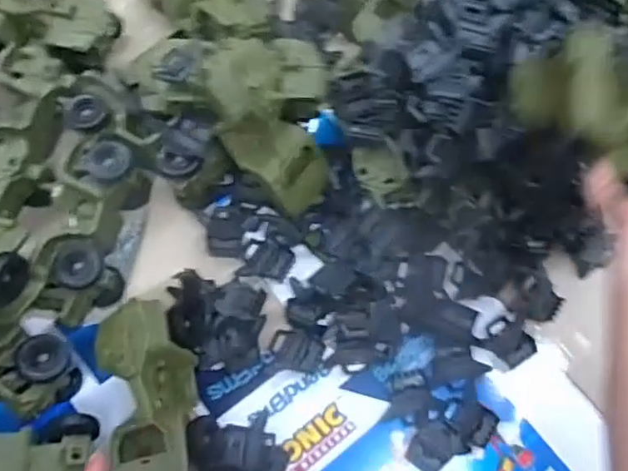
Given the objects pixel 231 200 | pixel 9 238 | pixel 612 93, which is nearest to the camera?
pixel 612 93

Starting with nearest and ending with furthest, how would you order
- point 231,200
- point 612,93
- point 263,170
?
point 612,93
point 263,170
point 231,200

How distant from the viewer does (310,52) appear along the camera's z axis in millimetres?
666

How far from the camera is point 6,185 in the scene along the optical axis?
2.098 feet

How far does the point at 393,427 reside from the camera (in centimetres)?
60.9

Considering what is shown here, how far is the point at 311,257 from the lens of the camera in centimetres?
67.9

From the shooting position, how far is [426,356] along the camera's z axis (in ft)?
2.091

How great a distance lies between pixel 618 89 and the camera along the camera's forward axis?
40.0 cm

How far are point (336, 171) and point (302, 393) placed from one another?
0.820ft

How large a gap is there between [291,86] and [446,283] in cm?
26.9

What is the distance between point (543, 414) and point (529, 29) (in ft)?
2.262

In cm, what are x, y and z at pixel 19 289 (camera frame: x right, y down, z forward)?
(-24.7, 4.8, 54.5)

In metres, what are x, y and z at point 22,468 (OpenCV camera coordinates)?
(-0.249, 0.203, 0.541)

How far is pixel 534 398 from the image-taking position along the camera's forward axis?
101.2 centimetres

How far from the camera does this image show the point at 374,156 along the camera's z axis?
0.670 meters

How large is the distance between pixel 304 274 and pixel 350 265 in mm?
53

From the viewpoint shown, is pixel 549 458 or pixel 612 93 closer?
pixel 612 93

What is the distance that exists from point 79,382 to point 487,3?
0.557m

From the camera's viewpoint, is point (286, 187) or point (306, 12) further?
point (306, 12)

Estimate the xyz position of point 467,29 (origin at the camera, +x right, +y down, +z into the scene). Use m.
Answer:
(0.148, -0.196, 0.574)

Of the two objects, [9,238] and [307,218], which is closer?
[9,238]

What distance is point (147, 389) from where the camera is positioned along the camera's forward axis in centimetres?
55.4

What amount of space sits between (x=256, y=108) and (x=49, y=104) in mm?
259
